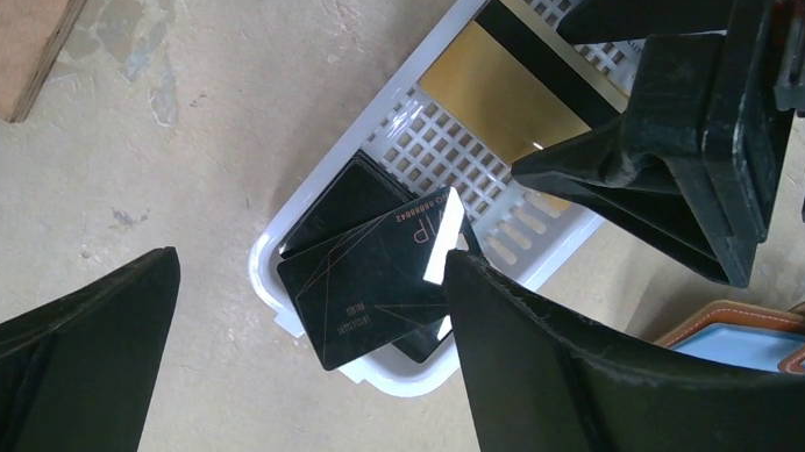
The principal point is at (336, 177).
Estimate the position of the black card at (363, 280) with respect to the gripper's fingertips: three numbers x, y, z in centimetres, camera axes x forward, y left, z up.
7.0, -2.0, -2.1

